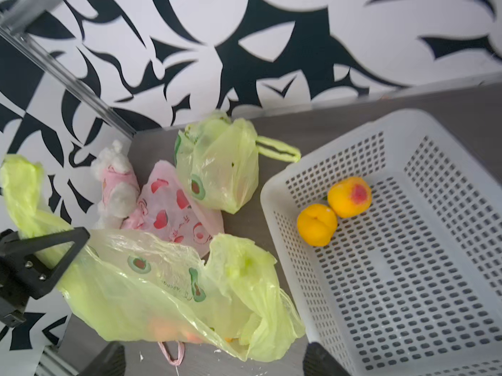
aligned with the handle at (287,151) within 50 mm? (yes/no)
No
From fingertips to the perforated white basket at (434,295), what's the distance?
Roughly 404 mm
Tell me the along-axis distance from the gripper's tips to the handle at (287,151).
Roughly 325 mm
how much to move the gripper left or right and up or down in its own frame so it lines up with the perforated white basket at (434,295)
Right: 309 mm and down: 163 mm
